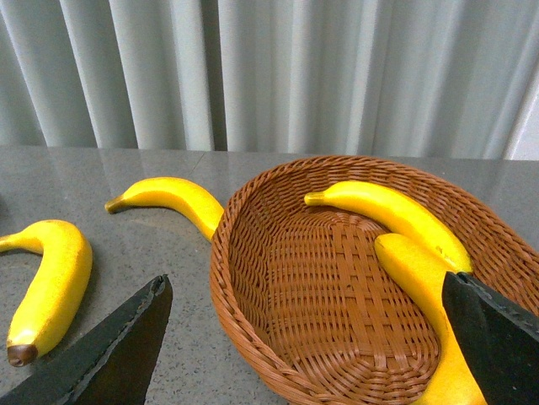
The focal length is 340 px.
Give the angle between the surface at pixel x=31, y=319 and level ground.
Roughly 11°
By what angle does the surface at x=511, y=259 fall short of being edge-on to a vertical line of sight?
Roughly 18°
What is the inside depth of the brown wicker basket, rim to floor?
Roughly 0.056 meters
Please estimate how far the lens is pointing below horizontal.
Roughly 29°
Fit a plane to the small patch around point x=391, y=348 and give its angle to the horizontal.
Roughly 3°
